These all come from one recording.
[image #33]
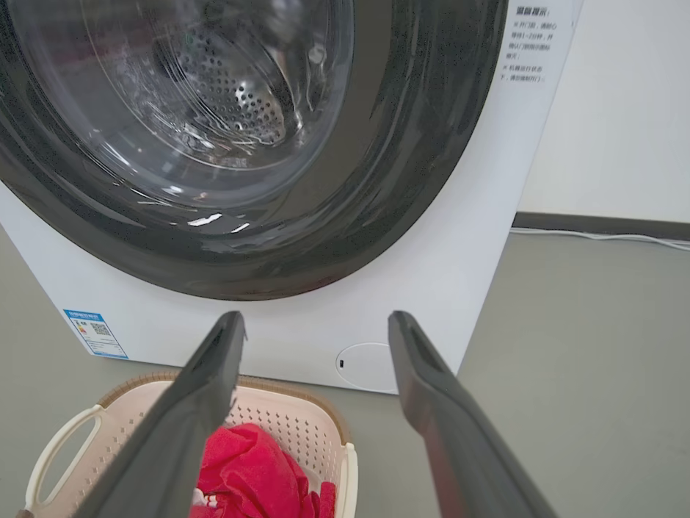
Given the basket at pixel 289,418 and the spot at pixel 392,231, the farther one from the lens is the basket at pixel 289,418.
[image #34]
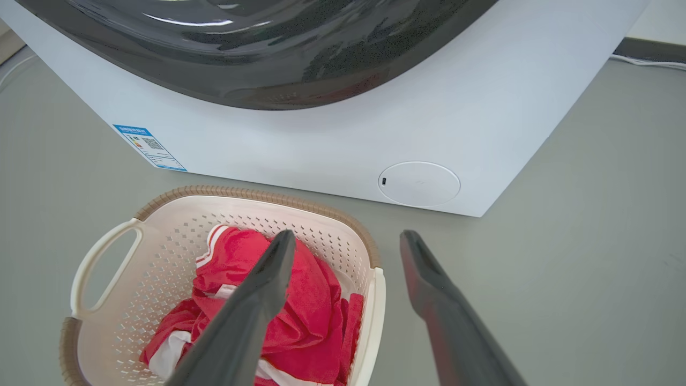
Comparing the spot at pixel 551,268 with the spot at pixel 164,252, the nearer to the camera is the spot at pixel 164,252.
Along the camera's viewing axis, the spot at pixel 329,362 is 29.3 cm out.
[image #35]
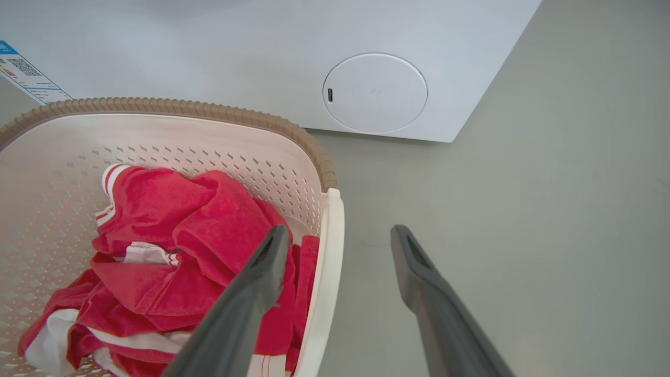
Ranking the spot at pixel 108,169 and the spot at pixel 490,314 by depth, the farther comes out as the spot at pixel 490,314.
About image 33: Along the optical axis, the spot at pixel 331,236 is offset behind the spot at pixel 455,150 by 6.7 cm.
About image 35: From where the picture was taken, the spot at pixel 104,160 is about 25.0 cm away.
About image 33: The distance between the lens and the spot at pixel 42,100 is 35.2 cm.
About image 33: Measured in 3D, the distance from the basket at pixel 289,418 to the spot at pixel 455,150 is 33.9 cm.
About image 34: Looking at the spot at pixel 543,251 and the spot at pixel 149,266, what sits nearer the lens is the spot at pixel 149,266.
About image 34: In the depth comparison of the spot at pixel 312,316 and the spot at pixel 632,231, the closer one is the spot at pixel 312,316.
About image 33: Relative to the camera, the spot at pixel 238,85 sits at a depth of 36.4 cm.
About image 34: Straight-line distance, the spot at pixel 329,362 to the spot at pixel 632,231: 53.8 cm.
